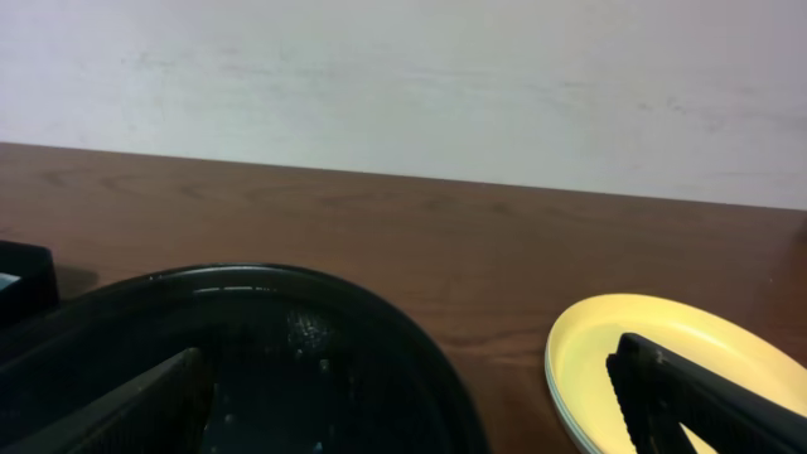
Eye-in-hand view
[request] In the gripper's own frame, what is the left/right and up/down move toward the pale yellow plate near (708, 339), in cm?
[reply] Right: 25.0 centimeters and down: 15.1 centimeters
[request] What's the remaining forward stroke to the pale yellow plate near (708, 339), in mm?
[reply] 192 millimeters
